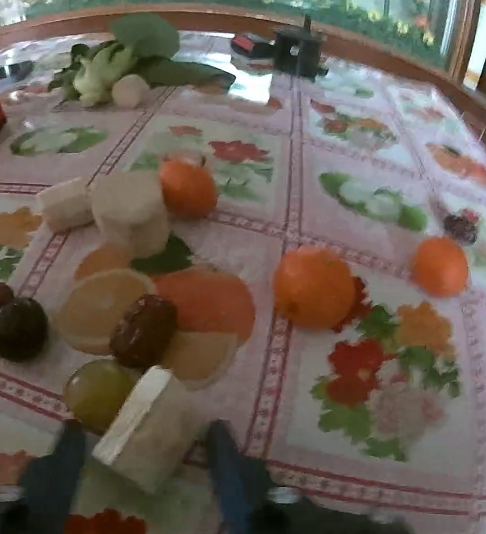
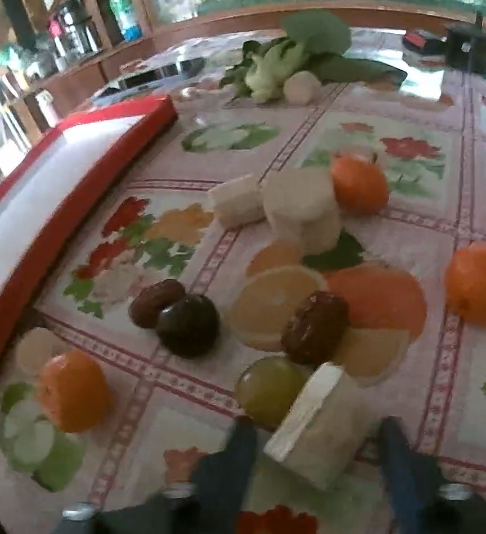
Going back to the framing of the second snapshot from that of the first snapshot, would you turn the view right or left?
Left
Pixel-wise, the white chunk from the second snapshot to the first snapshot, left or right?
Left
